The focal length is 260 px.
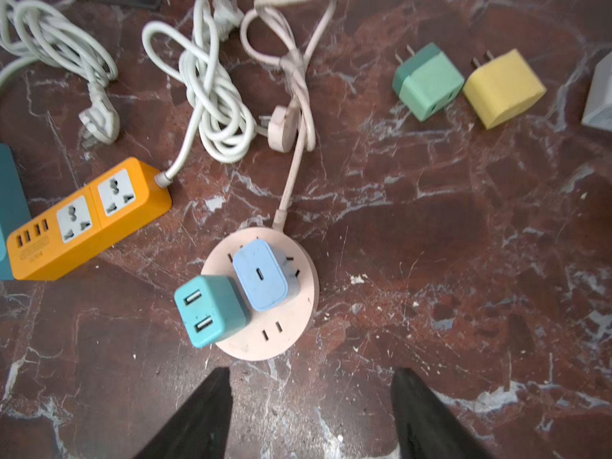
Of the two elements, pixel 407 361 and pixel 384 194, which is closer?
pixel 407 361

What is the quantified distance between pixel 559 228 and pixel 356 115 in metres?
0.20

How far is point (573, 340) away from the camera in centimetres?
19.3

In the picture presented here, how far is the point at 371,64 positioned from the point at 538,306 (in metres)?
0.25

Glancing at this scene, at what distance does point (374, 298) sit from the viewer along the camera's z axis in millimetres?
224

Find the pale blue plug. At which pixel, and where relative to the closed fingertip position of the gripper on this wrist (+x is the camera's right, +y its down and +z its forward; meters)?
[263, 273], offset (-0.031, -0.024, 0.078)

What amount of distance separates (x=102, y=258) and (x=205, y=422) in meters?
0.28

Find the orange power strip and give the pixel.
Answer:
[87, 222]

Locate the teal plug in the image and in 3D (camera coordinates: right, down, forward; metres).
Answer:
[210, 311], at (-0.063, 0.050, 0.170)

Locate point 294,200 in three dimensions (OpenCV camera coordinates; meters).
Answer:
(-0.011, -0.026, 0.253)

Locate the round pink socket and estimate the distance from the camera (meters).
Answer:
[270,340], 0.205 meters

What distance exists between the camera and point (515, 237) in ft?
0.70

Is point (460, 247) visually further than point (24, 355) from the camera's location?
No

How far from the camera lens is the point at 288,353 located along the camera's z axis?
229 millimetres

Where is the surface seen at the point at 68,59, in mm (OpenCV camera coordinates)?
(-257, -172, 285)

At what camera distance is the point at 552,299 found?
0.657 feet

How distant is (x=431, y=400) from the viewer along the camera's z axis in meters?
0.07

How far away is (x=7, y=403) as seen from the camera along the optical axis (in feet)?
0.88

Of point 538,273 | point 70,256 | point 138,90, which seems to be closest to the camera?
point 538,273

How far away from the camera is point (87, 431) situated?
248mm

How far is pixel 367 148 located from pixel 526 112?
0.466 feet
